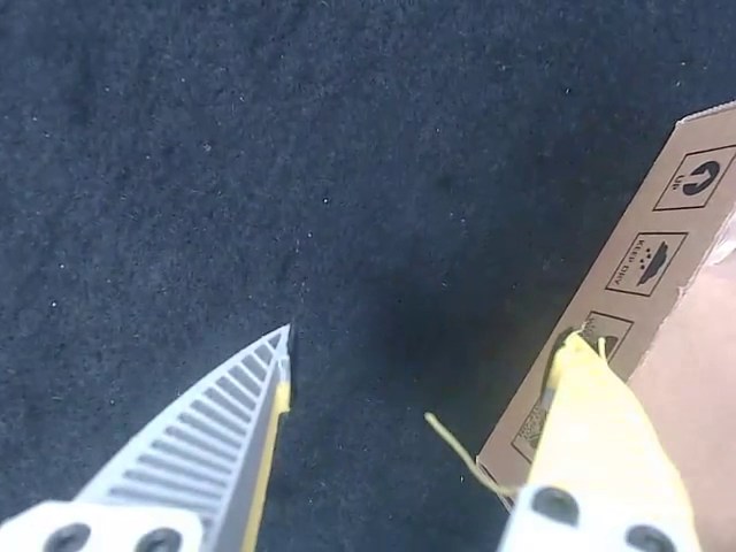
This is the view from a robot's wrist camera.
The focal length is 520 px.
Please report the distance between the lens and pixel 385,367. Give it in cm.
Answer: 18.2 centimeters
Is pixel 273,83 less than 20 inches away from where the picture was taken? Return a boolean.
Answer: true
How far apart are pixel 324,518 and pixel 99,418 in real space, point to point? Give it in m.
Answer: 0.084 meters
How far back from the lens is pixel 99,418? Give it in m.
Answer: 0.171 meters
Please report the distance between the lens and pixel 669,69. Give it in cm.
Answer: 18.7 centimeters
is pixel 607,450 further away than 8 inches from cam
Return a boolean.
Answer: false
